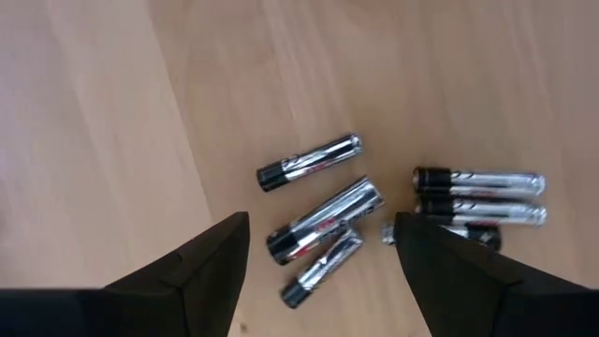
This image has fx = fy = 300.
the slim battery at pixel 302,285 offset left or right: 0.010 m to the left
